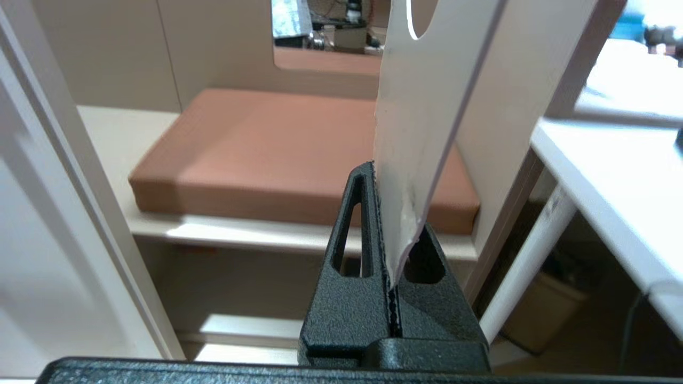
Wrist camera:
**Question:** what is distance of point <198, 317> to the camera
[cm] Number only.
**Answer:** 90.9

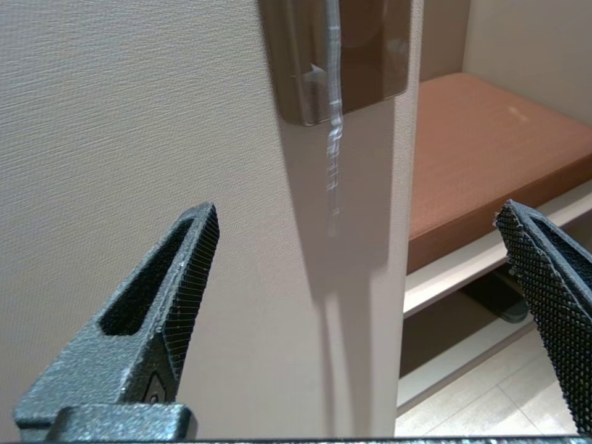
**Question:** what is distance of the sign located at <372, 61> to the camera
[cm] Number only.
**Answer:** 20.8

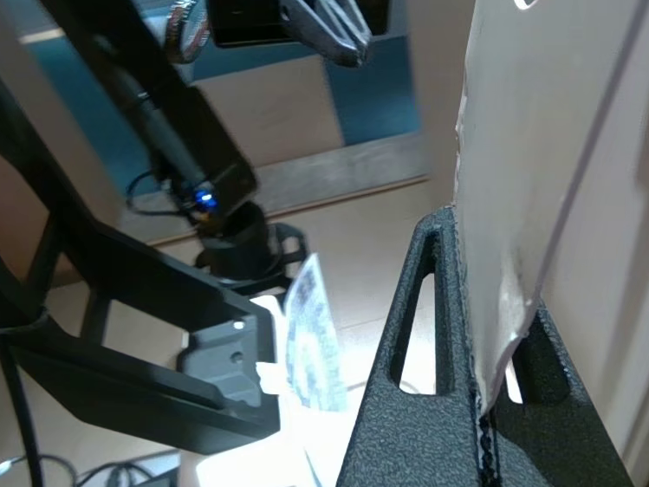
**Question:** what is distance of point <2, 421> to the camera
[cm] Number only.
**Answer:** 127.9

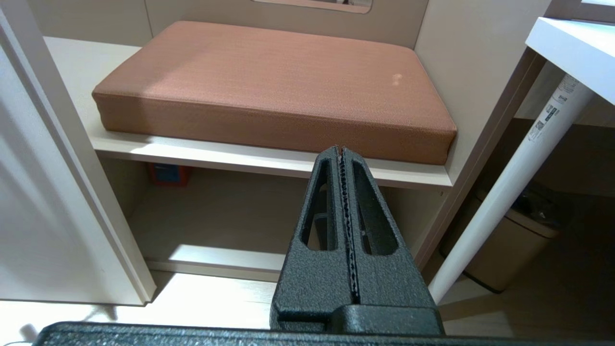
**Question:** what is distance of the bin located at <509, 250> to the camera
[cm] Number only.
**Answer:** 76.8

